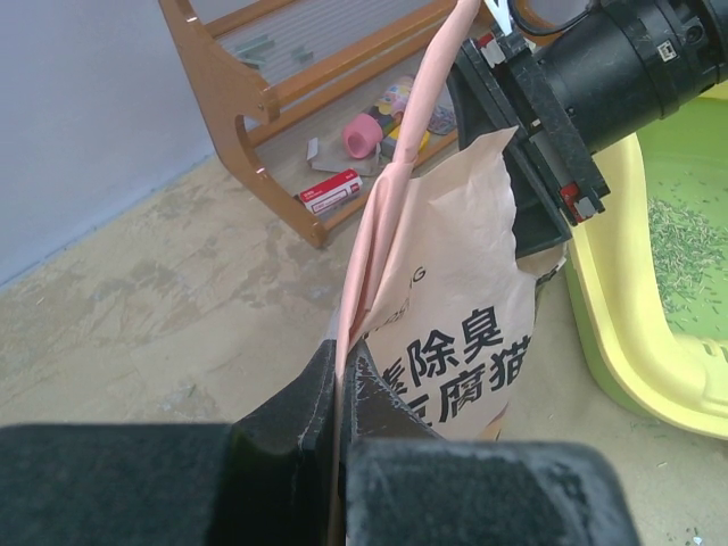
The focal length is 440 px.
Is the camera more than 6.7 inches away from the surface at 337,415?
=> no
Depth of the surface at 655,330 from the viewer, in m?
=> Its depth is about 0.30 meters.
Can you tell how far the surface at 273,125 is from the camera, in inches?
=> 22 inches.
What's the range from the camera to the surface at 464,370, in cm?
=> That's 20 centimeters.
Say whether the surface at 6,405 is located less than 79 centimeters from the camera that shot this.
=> yes
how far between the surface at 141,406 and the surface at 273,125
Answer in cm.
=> Somewhere around 35 centimeters.
